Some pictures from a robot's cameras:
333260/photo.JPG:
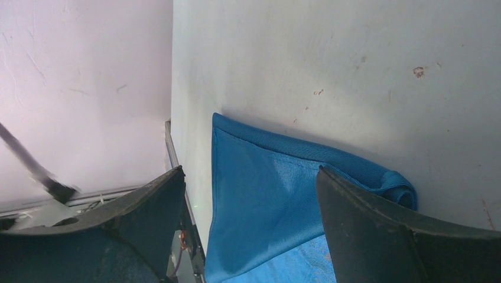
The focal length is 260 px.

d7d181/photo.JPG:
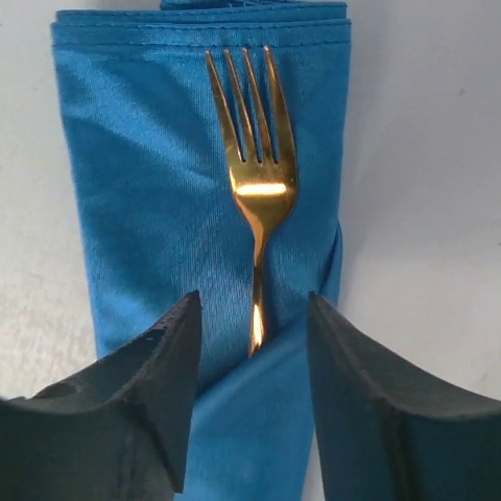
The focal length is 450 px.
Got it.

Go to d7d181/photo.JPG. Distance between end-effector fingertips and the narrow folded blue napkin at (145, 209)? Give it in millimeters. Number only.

49

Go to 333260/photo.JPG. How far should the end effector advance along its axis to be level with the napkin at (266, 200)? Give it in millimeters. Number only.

17

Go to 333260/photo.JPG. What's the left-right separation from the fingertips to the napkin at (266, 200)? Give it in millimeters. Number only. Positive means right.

13

